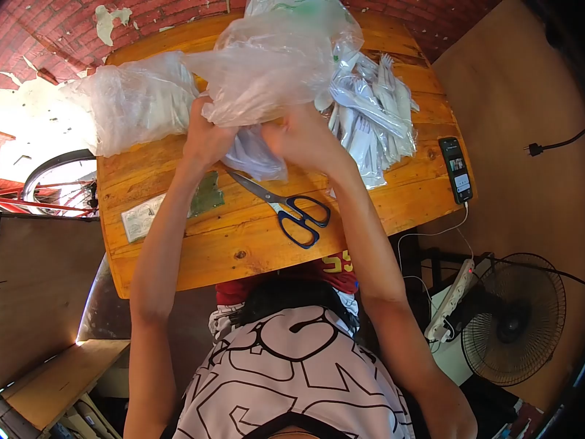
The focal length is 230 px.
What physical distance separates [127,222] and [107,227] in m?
0.057

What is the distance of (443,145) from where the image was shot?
0.425 m

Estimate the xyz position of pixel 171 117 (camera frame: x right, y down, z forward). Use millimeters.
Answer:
(-198, -172, 307)

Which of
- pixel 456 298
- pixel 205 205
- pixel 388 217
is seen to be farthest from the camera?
pixel 456 298

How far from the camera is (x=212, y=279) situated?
0.345 meters

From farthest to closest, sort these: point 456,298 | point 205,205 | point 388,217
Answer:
point 456,298
point 388,217
point 205,205

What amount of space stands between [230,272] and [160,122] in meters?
0.284

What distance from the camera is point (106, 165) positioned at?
0.310 meters

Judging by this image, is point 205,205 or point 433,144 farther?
point 433,144

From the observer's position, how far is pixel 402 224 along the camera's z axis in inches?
15.89

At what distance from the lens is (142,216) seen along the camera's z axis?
1.031 feet

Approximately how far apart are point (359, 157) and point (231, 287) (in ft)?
1.179

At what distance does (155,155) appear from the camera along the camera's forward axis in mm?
329

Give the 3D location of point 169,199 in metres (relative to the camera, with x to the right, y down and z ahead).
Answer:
(-0.165, -0.028, 0.269)

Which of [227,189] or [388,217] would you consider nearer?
[227,189]

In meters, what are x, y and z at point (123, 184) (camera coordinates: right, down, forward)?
(-0.303, -0.065, 0.320)

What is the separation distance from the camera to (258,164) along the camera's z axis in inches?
12.20

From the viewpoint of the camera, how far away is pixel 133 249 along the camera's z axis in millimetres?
322

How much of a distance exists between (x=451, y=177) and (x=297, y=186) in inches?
14.92

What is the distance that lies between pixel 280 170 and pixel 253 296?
0.901 ft

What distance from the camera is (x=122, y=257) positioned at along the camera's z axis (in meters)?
0.316

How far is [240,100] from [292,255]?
25.9 centimetres

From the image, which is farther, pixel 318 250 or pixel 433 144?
pixel 433 144
